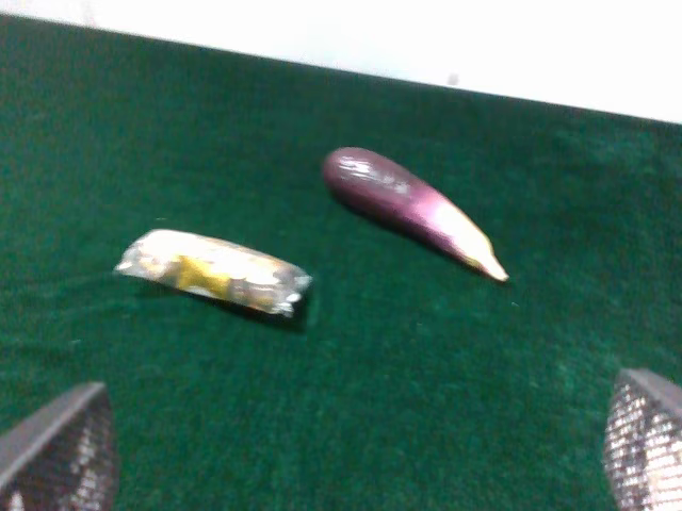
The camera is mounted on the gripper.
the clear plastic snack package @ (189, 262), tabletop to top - 33mm.
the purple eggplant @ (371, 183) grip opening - 39mm.
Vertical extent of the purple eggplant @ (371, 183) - 42mm.
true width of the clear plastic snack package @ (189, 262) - 43mm.
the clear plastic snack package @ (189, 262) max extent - 133mm.
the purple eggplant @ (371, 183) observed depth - 508mm.
